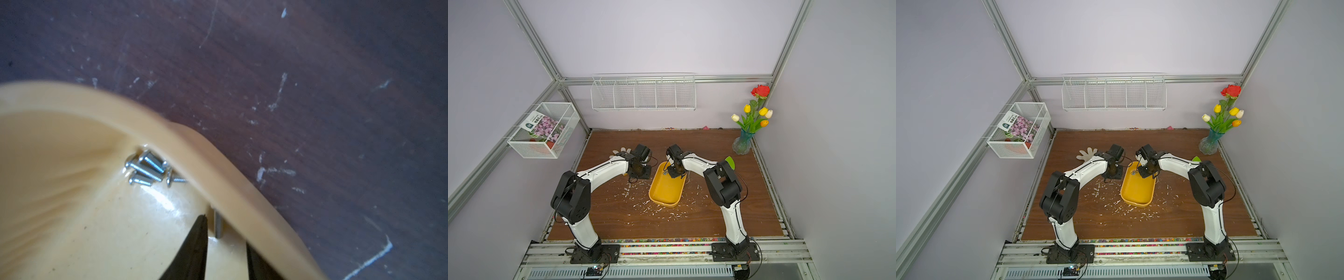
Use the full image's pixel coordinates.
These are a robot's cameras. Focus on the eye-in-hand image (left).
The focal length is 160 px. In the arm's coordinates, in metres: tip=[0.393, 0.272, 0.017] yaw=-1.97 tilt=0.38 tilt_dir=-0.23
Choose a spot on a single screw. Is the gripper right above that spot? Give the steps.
Single screw: pixel (218, 225)
Spot straight below the gripper: (225, 223)
Offset right in the image ≈ -0.004 m
Offset up in the image ≈ -0.001 m
Image right, in the arm's axes = (cos(yaw), sin(yaw)) = (cos(-1.97), sin(-1.97)) = (-0.389, -0.921)
Image up, in the arm's axes = (-sin(yaw), cos(yaw)) = (0.921, -0.389)
Move = offset right * image right + offset up * image up = -0.004 * (-0.389, -0.921) + (-0.001) * (0.921, -0.389) = (0.001, 0.004) m
Target = tip + move = (0.393, 0.272) + (0.001, 0.004) = (0.394, 0.276) m
Distance to move = sqrt(0.001^2 + 0.004^2) = 0.004 m
Lined up (within 0.02 m)? 0.004 < 0.02, so yes
